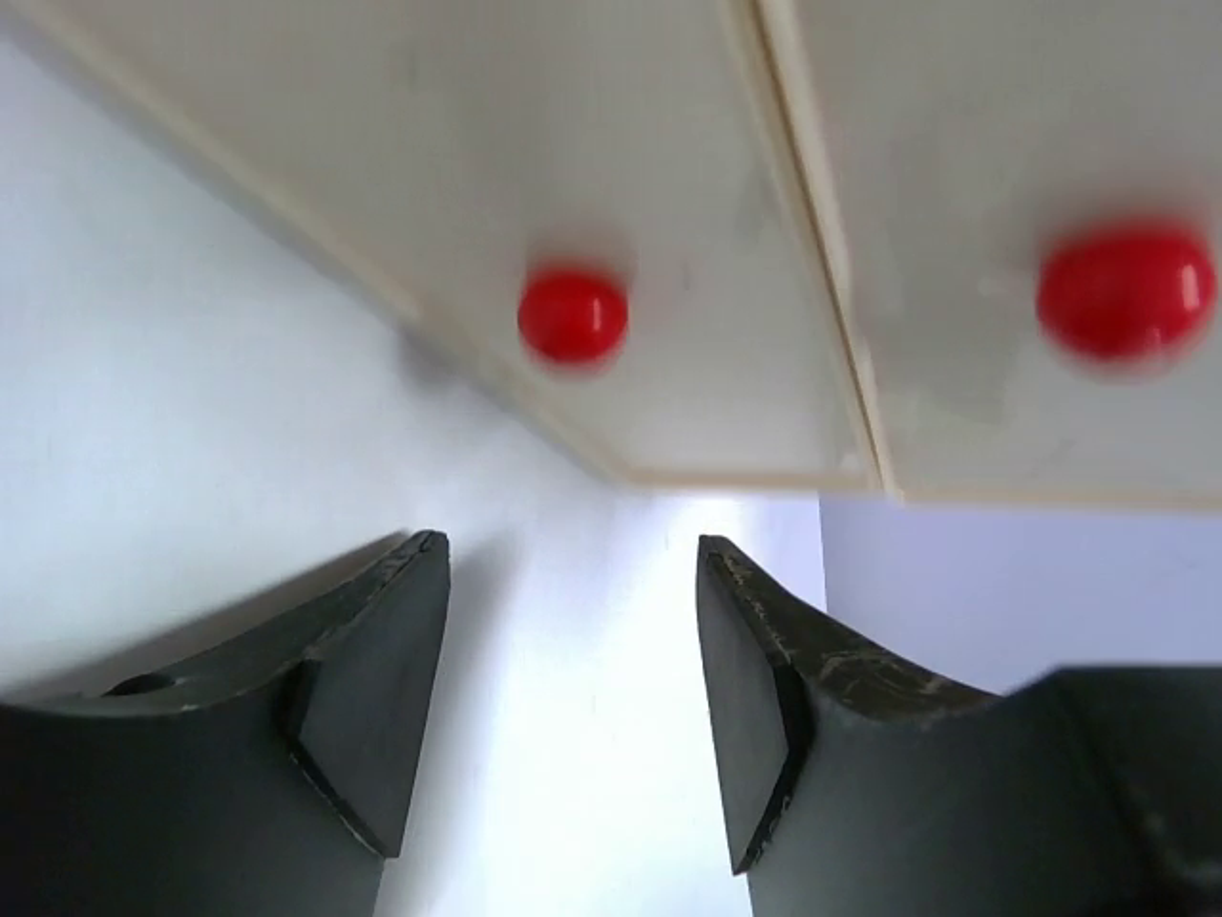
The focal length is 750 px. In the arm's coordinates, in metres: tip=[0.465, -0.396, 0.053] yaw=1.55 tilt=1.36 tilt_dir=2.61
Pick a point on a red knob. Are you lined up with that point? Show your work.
Red knob: pixel (1127, 291)
Where the gripper would land if it went straight down: (456, 550)
Offset right in the picture ≈ -0.034 m (as if seen from straight overhead; perspective puts the point's pixel right of the landing spot)
Offset up in the picture ≈ 0.028 m
Picture right, in the arm's axes = (cos(yaw), sin(yaw)) = (cos(1.55), sin(1.55)) = (0.021, 1.000)
Picture up, in the arm's axes = (-sin(yaw), cos(yaw)) = (-1.000, 0.021)
Move = offset right × picture right + offset up × picture up = -0.034 × (0.021, 1.000) + 0.028 × (-1.000, 0.021) = (-0.029, -0.033) m
New position = tip + move = (0.465, -0.396) + (-0.029, -0.033) = (0.436, -0.429) m
Length of the move = √((-0.029)² + (-0.033)²) = 0.044 m
Lined up (within 0.02 m)? 0.044 ≥ 0.02, so no
